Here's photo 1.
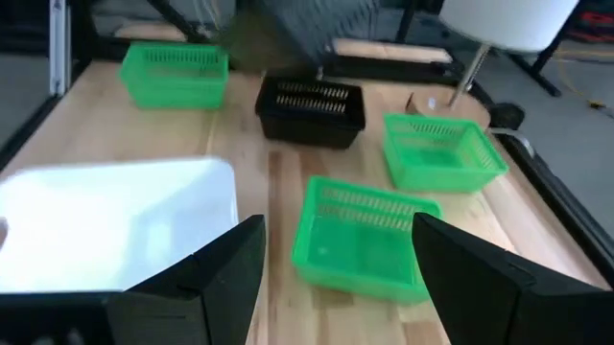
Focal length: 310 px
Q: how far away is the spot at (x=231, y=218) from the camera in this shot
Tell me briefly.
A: 27.7 centimeters or so.
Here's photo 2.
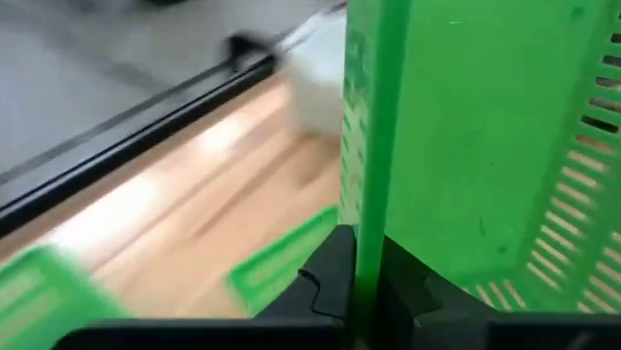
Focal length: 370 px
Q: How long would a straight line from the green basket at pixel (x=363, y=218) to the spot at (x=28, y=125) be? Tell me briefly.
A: Estimated: 216.9 centimeters.
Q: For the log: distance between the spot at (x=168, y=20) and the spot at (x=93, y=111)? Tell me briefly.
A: Somewhere around 121.0 centimeters.
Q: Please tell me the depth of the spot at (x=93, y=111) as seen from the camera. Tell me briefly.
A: About 187.7 centimeters from the camera.
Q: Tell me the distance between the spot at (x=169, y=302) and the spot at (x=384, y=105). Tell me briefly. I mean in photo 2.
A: approx 30.2 centimeters
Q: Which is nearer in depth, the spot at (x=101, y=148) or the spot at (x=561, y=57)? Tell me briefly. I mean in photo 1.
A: Looks like the spot at (x=101, y=148).
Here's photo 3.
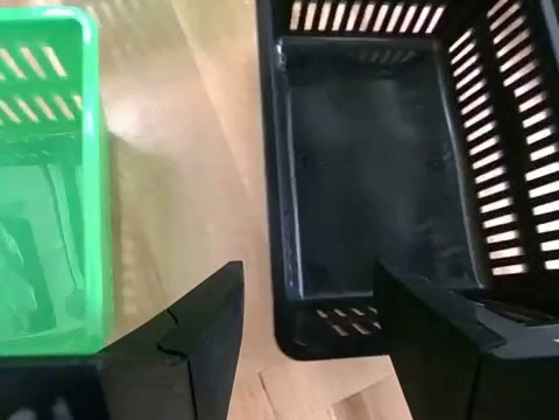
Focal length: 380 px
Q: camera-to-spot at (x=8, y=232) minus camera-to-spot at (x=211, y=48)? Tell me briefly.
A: Approximately -3.0 centimeters.
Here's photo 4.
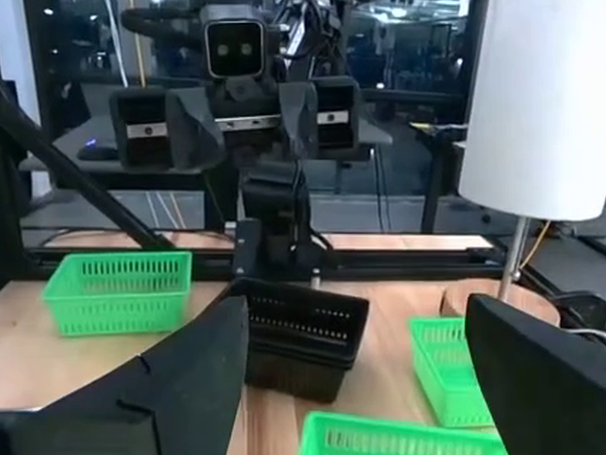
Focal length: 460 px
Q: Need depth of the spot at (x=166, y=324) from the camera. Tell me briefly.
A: Around 52.9 centimeters.
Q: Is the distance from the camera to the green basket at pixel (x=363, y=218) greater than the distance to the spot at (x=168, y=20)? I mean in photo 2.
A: No.
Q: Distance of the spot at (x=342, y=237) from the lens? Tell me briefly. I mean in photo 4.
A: Looks like 81.5 centimeters.
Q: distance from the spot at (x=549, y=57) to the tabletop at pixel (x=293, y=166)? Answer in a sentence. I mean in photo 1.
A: They're about 346.1 centimeters apart.
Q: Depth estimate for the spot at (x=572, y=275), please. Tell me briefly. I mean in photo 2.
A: Close to 18.7 centimeters.
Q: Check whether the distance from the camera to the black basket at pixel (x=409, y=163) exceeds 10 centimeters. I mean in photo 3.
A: Yes.
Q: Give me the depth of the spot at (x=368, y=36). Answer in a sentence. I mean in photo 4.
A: The spot at (x=368, y=36) sits about 343.6 centimeters away.
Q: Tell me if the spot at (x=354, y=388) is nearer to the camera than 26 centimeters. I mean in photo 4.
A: No.
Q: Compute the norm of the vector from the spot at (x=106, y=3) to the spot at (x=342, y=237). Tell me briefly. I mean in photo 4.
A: Approximately 326.8 centimeters.
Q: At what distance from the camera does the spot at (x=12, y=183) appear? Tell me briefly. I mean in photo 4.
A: Depth: 58.3 centimeters.
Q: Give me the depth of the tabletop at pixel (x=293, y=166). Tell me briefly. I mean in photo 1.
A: Close to 43.6 centimeters.
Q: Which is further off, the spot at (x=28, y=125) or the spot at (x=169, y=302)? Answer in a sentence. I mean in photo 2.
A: My answer is the spot at (x=28, y=125).
